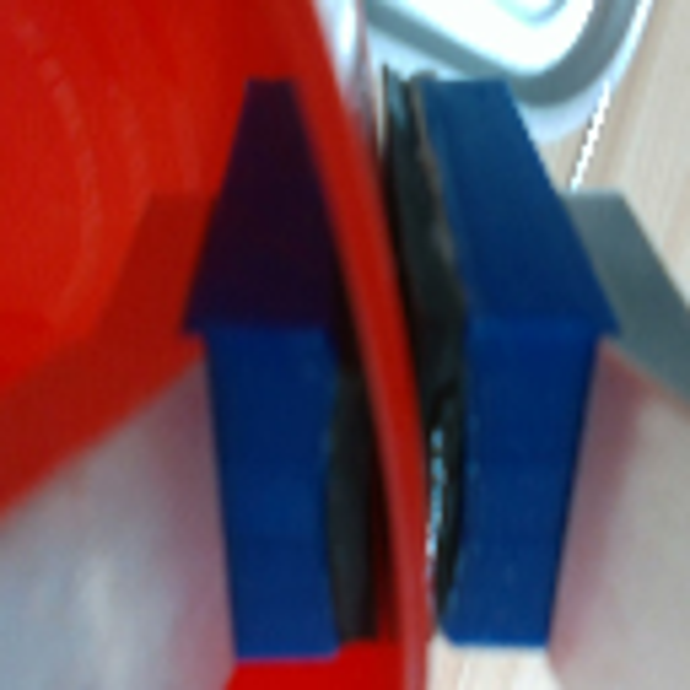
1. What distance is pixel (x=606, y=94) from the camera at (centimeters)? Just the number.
30.4
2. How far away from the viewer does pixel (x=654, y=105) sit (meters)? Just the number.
0.309
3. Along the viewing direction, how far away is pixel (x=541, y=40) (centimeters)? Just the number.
29.2
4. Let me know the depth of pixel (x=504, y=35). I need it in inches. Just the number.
11.4
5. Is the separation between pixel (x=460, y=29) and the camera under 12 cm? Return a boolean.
false
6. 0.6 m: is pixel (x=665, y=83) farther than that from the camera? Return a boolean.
false
